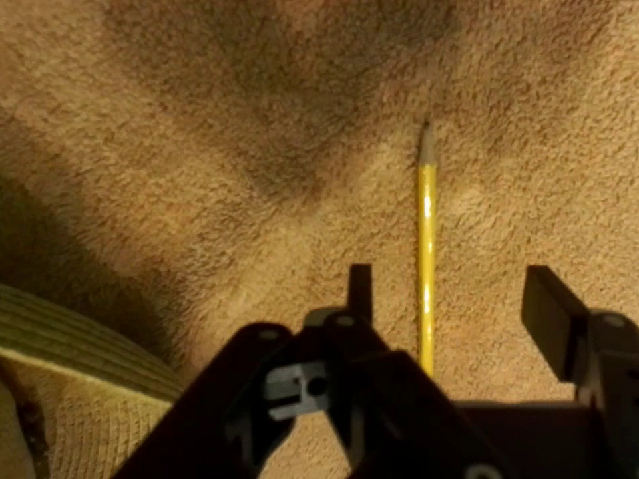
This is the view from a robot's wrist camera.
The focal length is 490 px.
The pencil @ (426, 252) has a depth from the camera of 8.4 inches.
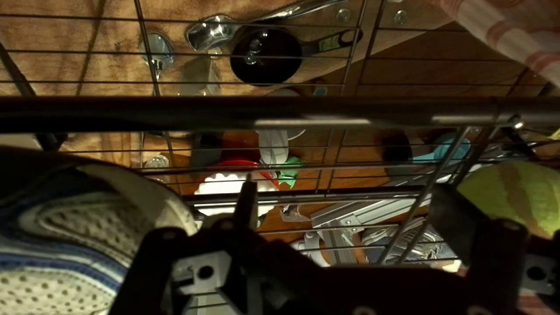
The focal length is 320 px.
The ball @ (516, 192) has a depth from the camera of 6.0 inches.
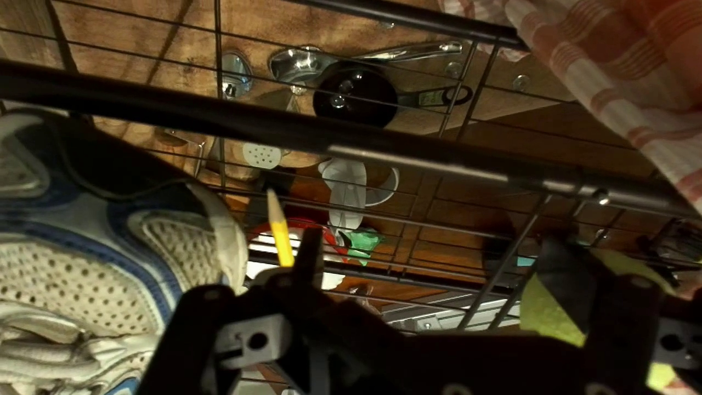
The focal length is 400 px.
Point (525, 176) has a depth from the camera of 6.3 inches.
